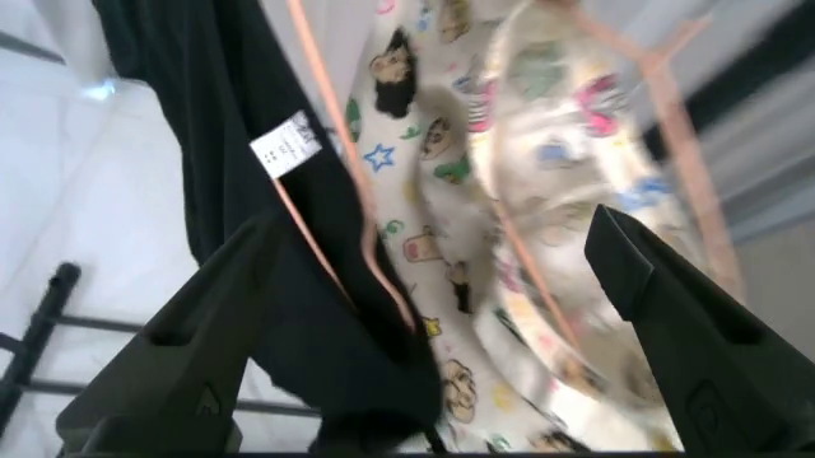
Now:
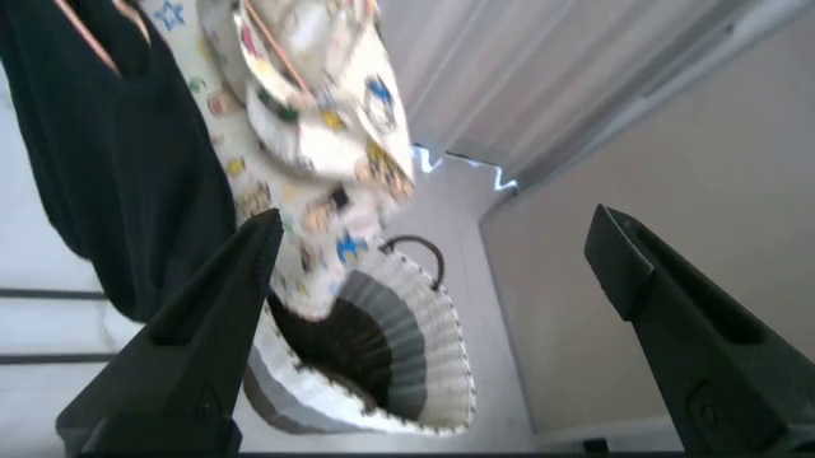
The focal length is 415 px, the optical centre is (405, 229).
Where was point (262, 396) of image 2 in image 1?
out of view
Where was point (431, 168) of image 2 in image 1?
hidden
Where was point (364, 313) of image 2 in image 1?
hidden
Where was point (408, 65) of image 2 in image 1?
hidden
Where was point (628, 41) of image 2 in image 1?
out of view
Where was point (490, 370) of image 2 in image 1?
out of view
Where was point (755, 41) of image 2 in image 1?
out of view
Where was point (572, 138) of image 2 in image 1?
[754, 198]
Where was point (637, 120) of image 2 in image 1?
out of view
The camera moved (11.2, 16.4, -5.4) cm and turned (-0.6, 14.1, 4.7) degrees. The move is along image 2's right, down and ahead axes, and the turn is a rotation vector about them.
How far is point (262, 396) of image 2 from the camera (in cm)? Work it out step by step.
Match in image 1: out of view, so can't triangulate
Depth by eye: about 91.4 cm
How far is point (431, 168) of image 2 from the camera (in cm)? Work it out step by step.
Match in image 1: hidden, so can't triangulate
Depth by eye: about 165.2 cm
